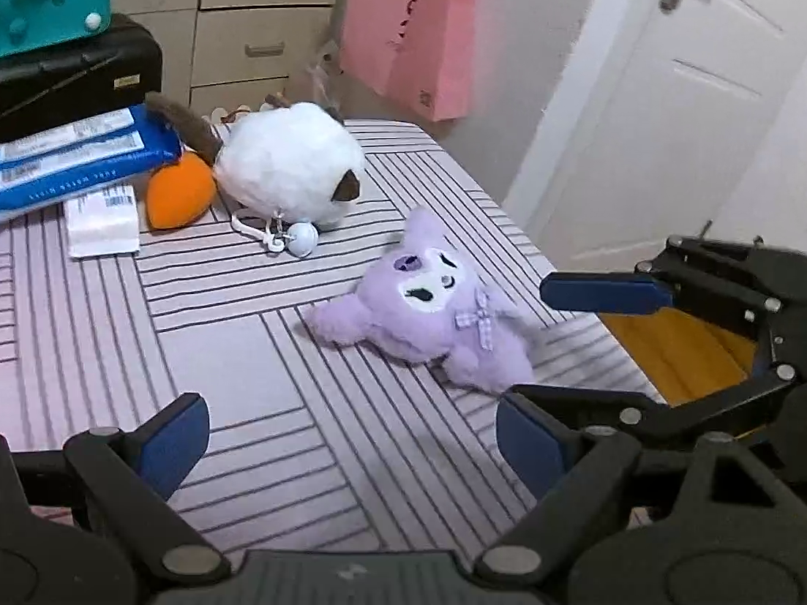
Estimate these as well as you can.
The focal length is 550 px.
Jaw opening for the orange plush seen at [181, 191]? Reply in plain English.
Answer:
Probably around 4.4 centimeters.
For this image, determine the depth of the white round plush seen at [282, 161]. Reply in plain English.
Answer:
28.3 centimeters, roughly.
Which is further off, the orange plush seen at [181, 191] or the striped cover? Reply in plain English.
Answer:
My answer is the orange plush.
